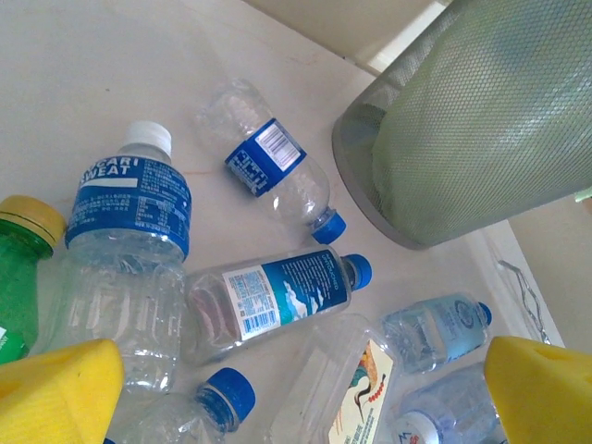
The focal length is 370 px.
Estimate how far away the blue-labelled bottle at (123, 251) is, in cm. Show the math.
Physical size ≈ 5.8 cm
Edge pixels: (65, 241), (181, 262)
Apparent size = √((181 − 65)² + (262 − 241)²) = 118 px
Distance = focal length × physical size / apparent size = 370 × 5.8 / 118 = 18.2 cm
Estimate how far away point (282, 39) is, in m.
0.479
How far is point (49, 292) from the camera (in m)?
0.196
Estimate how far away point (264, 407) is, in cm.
24.3
